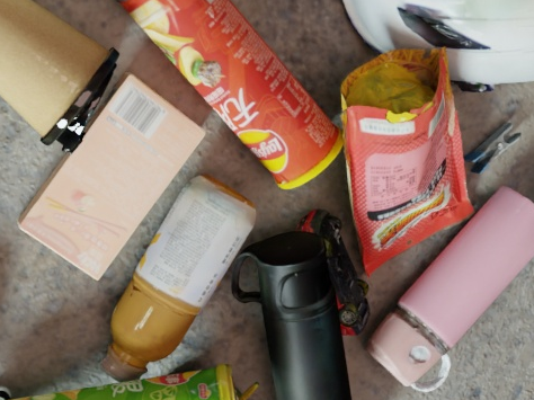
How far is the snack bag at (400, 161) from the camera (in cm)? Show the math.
Edge pixels: (385, 53), (416, 244)
Real size ≈ 16.6 cm
Apparent size = √((416 - 385)² + (244 - 53)²) = 193 px
Focal length ≈ 1030 px
Distance from the camera = focal length × real size / apparent size = 1030 × 16.6 / 193 = 88.6 cm
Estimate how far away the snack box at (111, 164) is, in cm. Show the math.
Edge pixels: (167, 101), (55, 254)
Real size ≈ 15.9 cm
Apparent size = √((167 - 55)² + (254 - 101)²) = 190 px
Distance from the camera = focal length × real size / apparent size = 1030 × 15.9 / 190 = 86.2 cm
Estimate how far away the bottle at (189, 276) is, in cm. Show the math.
Edge pixels: (230, 187), (116, 377)
Real size ≈ 18.9 cm
Apparent size = √((230 - 116)² + (377 - 187)²) = 222 px
Distance from the camera = focal length × real size / apparent size = 1030 × 18.9 / 222 = 87.7 cm
